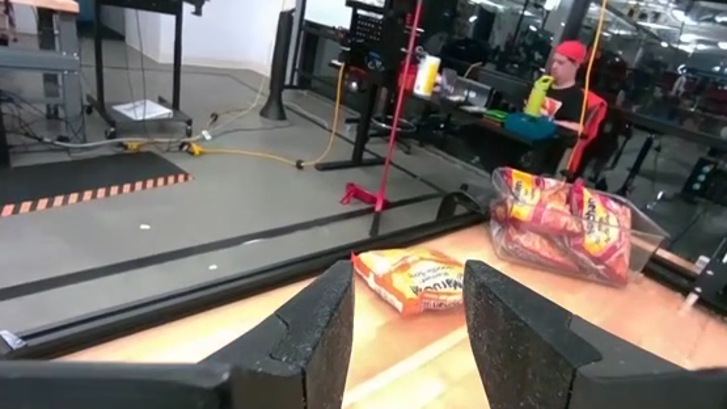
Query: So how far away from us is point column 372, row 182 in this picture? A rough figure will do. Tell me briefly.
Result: Point column 372, row 182 sits about 2.9 meters away.
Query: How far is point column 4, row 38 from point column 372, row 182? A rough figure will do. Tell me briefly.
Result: Looks like 2.4 meters.
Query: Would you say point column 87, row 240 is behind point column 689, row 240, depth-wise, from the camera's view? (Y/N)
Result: N.
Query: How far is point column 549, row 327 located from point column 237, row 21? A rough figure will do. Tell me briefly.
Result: Just about 4.4 meters.
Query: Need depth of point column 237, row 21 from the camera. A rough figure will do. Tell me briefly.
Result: 4.0 meters or so.
